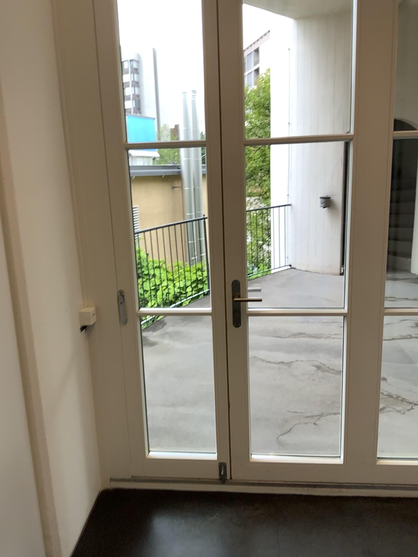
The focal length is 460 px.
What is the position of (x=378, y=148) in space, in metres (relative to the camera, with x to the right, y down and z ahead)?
(0.72, -0.53, 1.96)

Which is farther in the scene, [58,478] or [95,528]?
[95,528]

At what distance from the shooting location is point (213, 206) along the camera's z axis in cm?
208

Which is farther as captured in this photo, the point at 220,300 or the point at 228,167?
the point at 220,300

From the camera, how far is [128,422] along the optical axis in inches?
93.4

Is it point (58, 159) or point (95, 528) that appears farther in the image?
point (95, 528)

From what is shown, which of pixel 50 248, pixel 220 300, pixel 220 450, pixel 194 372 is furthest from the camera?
pixel 194 372

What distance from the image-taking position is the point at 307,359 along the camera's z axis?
12.7ft

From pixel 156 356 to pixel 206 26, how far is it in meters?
2.57

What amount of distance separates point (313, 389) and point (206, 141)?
209 cm

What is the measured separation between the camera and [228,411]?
2.30 metres

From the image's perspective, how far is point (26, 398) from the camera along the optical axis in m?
1.74

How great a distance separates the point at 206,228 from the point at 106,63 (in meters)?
0.83

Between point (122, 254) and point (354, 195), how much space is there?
42.5 inches

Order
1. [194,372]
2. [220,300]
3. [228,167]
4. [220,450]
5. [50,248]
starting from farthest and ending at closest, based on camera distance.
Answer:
[194,372] → [220,450] → [220,300] → [228,167] → [50,248]

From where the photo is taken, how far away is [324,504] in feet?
7.43

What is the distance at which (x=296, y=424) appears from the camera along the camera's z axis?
2912 millimetres

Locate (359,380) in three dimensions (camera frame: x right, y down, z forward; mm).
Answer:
(710, 510, 2182)

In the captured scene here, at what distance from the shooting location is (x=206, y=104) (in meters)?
2.02

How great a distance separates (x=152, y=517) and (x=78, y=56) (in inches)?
83.8

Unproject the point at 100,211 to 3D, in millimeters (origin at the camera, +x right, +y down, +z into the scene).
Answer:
(-497, -283, 2139)

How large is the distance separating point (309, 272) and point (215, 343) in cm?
281

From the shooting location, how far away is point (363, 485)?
231cm
